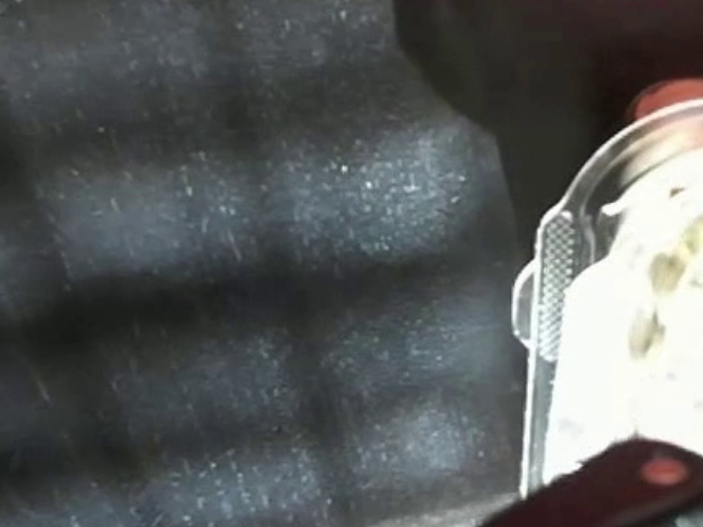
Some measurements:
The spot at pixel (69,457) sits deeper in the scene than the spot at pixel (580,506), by 8 inches.
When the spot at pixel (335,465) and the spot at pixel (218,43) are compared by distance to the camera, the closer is the spot at pixel (218,43).
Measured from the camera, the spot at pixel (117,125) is 11 inches away.
